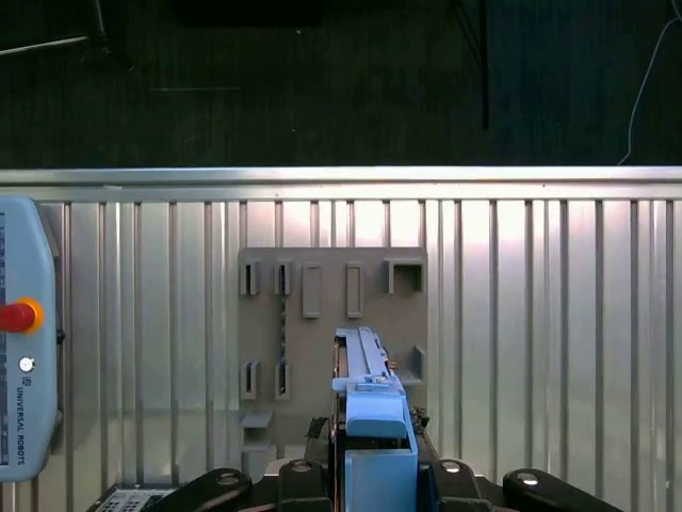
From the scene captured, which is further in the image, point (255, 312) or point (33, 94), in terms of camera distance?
point (33, 94)

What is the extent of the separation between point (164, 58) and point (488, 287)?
4.069ft

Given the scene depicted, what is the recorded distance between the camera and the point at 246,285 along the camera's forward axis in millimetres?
439

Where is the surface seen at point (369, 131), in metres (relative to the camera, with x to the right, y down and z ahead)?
(0.089, -0.391, 1.271)

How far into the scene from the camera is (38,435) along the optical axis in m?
0.426

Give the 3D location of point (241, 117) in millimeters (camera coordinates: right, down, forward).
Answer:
(-296, -434, 1269)

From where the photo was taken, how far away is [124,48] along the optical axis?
1.267m

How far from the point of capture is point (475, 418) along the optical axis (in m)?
0.470

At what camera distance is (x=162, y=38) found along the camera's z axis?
126.6 cm

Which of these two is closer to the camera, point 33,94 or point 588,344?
point 588,344

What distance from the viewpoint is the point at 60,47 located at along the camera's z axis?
44.59 inches

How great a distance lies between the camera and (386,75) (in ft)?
4.170

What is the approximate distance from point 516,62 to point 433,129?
13.26 inches

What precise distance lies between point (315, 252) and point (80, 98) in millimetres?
1216

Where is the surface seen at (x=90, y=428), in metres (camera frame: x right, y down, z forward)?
(-0.279, 0.186, 0.468)

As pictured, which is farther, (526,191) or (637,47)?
(637,47)

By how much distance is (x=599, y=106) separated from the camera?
1295 mm

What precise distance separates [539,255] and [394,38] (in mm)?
1045

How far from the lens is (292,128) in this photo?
4.166 feet

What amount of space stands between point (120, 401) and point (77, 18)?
1145 millimetres

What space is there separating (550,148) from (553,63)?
0.266m
